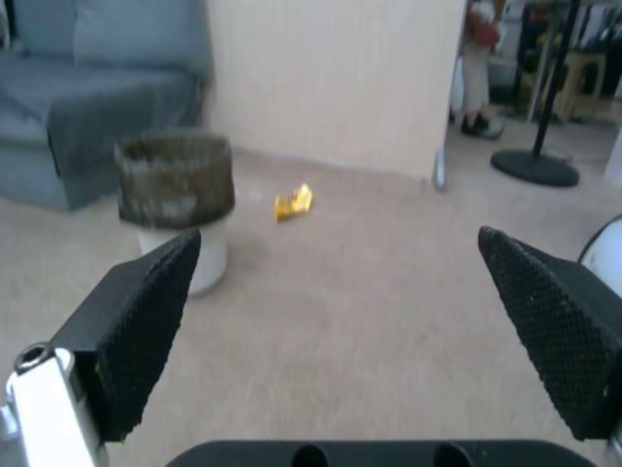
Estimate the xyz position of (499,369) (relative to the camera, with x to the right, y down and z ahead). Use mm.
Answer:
(372, 199, 628)

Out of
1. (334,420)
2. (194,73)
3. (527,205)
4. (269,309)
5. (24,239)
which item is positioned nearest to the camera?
(334,420)

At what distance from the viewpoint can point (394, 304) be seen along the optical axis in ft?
2.572

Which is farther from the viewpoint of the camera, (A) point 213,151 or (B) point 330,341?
(A) point 213,151

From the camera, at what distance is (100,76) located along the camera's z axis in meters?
1.242

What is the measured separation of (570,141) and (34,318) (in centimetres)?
297.5

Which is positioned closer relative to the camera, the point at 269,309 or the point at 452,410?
the point at 452,410

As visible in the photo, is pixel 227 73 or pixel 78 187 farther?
pixel 227 73

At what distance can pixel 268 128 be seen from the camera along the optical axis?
64.47 inches

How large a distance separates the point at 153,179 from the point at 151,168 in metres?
0.017

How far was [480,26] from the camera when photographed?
1.924 metres

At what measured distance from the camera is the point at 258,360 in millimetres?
631

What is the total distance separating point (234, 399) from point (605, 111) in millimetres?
3946

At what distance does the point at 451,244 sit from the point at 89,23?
1.719 m

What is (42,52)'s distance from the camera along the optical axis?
164.7cm

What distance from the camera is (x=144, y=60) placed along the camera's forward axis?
1.451m

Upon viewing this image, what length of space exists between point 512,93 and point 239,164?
3.524m

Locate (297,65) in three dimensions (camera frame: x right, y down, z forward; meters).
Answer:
(-0.070, -0.601, 1.488)

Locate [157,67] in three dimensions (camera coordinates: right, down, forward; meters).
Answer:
(-0.723, -0.588, 1.464)

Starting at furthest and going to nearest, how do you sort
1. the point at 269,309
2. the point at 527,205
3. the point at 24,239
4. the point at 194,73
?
1. the point at 194,73
2. the point at 527,205
3. the point at 24,239
4. the point at 269,309

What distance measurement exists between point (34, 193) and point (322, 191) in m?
1.008

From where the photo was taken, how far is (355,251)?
0.969m

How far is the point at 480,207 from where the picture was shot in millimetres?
1248
